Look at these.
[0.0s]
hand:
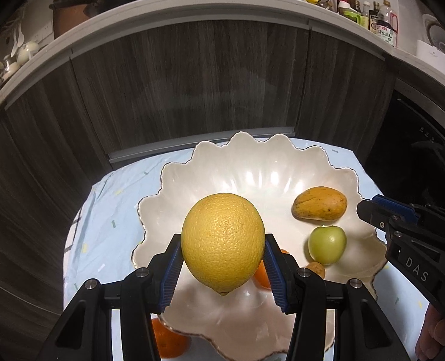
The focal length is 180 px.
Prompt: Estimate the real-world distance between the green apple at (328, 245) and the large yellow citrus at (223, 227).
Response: 5.6 inches

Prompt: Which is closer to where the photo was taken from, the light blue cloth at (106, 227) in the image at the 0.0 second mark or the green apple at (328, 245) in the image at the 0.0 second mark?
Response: the green apple

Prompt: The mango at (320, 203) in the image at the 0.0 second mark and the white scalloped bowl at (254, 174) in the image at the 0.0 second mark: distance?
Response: 4.2 inches

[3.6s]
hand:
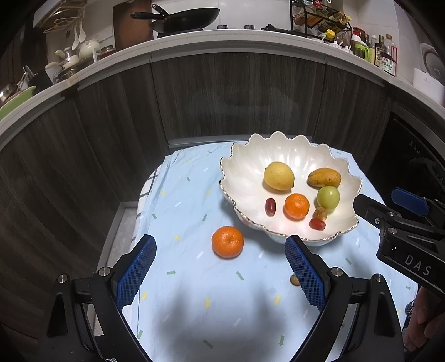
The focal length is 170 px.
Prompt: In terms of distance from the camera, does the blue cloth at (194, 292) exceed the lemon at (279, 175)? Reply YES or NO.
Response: NO

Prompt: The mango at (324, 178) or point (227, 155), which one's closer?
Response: the mango at (324, 178)

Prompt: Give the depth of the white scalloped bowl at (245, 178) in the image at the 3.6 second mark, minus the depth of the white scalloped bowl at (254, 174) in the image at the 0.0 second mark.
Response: 3.0 inches

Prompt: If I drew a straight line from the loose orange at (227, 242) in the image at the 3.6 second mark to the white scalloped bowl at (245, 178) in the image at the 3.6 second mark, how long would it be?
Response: 6.3 inches

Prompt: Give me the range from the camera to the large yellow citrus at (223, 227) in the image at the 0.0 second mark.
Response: 3.6 inches

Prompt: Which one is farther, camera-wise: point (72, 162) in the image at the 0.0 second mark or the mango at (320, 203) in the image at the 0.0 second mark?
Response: point (72, 162) in the image at the 0.0 second mark

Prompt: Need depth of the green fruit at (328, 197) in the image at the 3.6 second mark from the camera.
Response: 10.5 inches

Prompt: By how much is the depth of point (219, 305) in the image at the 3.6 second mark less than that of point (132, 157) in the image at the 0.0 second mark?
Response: 11.3 inches

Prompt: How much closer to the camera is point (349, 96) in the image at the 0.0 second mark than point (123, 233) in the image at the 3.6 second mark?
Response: 14.4 inches

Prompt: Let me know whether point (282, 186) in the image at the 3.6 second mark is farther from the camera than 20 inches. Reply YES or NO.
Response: NO

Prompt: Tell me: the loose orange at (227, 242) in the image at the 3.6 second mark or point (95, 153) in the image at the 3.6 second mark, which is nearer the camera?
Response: the loose orange at (227, 242) in the image at the 3.6 second mark

